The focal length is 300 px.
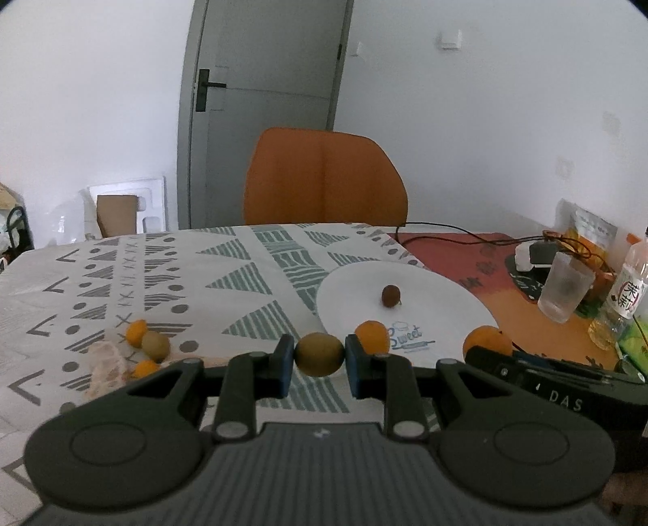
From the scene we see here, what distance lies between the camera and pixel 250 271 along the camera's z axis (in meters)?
0.381

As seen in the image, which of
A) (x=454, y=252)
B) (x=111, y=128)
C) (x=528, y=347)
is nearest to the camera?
(x=528, y=347)

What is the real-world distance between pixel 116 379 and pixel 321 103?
1744 mm

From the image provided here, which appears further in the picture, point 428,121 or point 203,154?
point 203,154

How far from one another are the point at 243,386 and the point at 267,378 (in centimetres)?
1.8

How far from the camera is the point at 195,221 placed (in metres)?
1.608

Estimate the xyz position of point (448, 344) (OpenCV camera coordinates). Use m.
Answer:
(0.140, 0.082, 0.306)

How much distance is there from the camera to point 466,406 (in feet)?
0.212

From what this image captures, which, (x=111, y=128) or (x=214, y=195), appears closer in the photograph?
(x=111, y=128)

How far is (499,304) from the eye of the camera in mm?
418

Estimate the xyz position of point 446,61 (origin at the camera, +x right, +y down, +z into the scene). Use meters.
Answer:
(0.463, -0.777, 0.850)

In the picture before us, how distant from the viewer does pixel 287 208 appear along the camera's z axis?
0.730 meters

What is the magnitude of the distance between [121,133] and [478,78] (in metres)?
1.616

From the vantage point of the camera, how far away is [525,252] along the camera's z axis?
1.719ft

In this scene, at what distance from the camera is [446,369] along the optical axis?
0.303ft

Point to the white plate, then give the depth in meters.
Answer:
[438, 300], 0.356 meters

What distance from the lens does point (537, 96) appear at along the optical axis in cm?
58.6

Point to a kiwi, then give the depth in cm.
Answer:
(319,354), 13.3 cm

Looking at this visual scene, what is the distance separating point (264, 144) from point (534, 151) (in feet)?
2.450

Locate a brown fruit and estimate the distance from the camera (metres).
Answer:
(391, 296), 0.347 metres

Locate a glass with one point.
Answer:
(564, 292)
